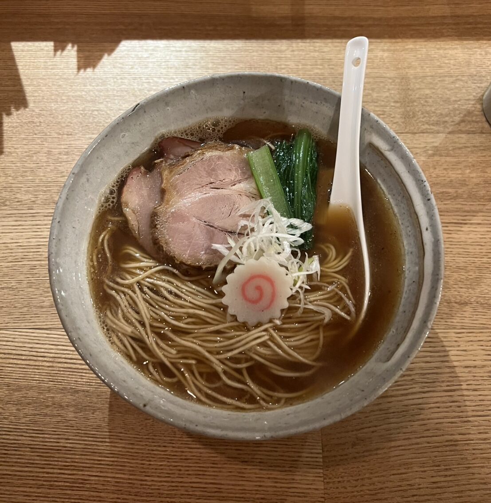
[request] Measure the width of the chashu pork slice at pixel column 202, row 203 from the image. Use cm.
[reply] Around 7.4 cm, I'd say.
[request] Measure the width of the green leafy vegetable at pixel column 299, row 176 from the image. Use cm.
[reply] Around 2.1 cm, I'd say.
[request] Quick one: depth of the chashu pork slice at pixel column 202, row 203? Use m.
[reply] Depth: 0.309 m.
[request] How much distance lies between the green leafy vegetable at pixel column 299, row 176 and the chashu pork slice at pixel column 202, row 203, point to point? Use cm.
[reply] I get 5.8 cm.
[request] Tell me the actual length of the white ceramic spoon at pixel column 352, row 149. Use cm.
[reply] around 16.1 cm
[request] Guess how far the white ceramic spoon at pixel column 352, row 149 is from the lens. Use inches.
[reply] Estimated at 11.7 in.
